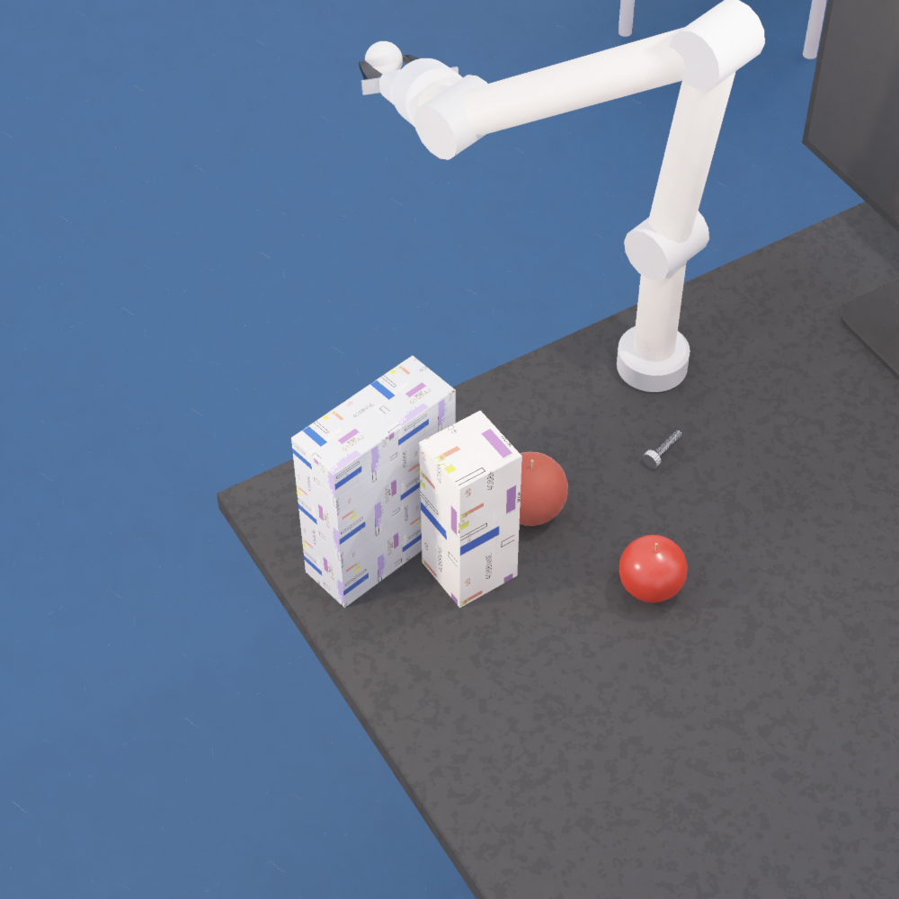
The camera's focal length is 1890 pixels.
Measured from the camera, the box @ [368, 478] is 1.78 m away.
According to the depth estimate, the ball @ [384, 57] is 2.12 m from the camera.
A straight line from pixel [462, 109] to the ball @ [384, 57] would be 0.32 m long.
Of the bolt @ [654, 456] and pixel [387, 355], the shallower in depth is the bolt @ [654, 456].
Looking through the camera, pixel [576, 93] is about 1.78 m away.
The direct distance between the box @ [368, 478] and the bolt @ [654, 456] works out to 0.37 m.
